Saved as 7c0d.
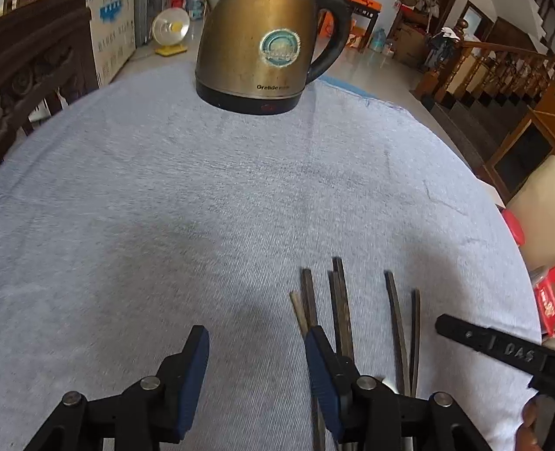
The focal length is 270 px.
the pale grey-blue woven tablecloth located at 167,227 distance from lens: 20.8cm
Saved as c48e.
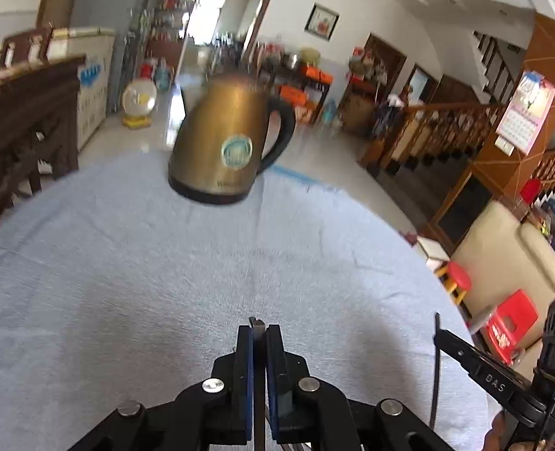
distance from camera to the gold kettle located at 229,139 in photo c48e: 39.4cm
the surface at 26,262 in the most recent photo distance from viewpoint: 22.4cm
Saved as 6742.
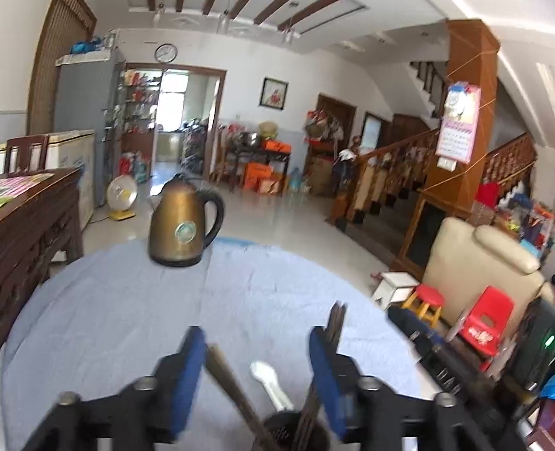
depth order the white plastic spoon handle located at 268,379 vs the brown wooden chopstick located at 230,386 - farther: the white plastic spoon handle
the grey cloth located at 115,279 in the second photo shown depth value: 26.5cm
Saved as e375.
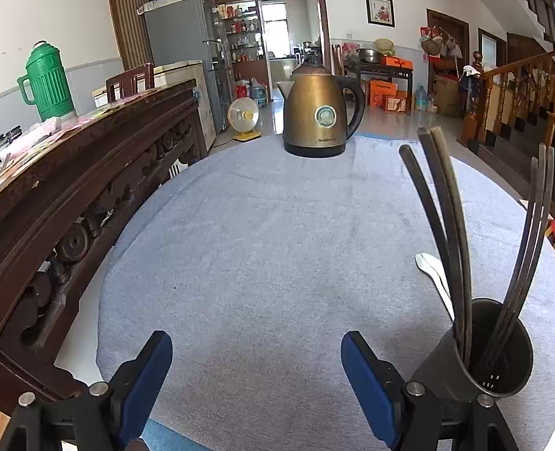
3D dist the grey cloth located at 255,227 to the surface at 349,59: 404.8cm
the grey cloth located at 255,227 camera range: 39.3cm
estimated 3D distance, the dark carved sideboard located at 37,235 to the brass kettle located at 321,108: 54.7cm
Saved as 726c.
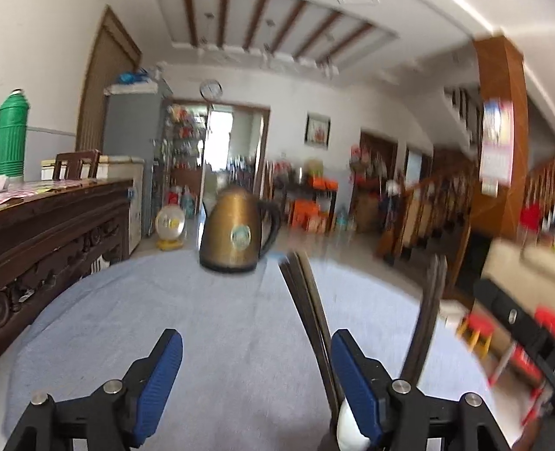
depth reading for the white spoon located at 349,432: 11.9cm
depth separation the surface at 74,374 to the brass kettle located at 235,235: 36.4cm
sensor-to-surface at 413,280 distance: 258.8cm
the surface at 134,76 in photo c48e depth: 247.7cm
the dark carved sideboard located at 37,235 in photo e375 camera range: 22.8cm
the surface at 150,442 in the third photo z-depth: 5.0cm
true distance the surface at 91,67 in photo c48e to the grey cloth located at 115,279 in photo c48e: 180.8cm
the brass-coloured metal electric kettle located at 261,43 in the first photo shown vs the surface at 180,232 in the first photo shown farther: the brass-coloured metal electric kettle located at 261,43 in the first photo shown
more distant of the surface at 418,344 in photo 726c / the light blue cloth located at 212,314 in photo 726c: the light blue cloth located at 212,314 in photo 726c
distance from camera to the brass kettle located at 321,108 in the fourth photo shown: 52.9cm
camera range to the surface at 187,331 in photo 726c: 37.7cm
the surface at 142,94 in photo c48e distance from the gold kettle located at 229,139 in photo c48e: 202.3cm
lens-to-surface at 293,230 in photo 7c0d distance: 23.6cm
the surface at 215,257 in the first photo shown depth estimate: 20.3cm
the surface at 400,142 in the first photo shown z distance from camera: 39.2cm
